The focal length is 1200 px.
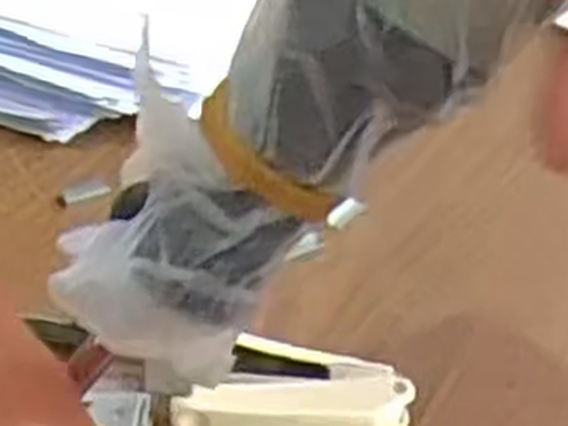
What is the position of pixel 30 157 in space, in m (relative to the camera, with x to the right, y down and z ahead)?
(-0.127, -0.027, 0.595)

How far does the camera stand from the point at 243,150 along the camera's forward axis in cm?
17.0

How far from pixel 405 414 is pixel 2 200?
0.705 ft

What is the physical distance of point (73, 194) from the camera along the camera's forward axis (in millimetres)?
570

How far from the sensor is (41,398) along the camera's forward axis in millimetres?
189

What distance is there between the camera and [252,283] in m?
0.183

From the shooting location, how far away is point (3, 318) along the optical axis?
20.0 cm

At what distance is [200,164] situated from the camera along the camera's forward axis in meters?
0.173

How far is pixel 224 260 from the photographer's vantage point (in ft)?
0.581

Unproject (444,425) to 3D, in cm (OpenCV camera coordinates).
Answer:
(6.2, 8.3, 49.1)

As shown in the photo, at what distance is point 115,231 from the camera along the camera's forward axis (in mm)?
172

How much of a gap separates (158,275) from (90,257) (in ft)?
0.033

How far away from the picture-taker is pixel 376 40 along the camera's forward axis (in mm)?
154

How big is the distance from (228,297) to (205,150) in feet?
0.079

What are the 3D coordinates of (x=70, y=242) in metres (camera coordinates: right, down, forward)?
(-0.031, 0.004, 0.171)

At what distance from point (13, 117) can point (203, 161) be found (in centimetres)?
45.2
